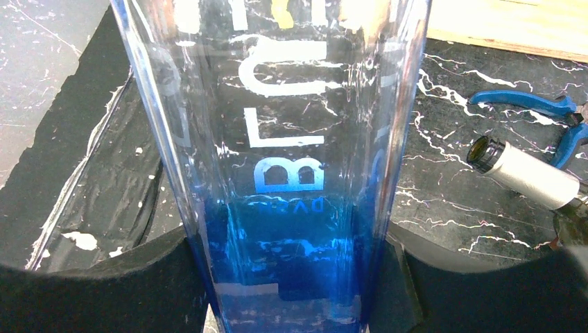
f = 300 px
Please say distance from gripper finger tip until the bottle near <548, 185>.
It measures 19.5 centimetres.
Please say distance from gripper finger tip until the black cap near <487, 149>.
It measures 16.2 centimetres.
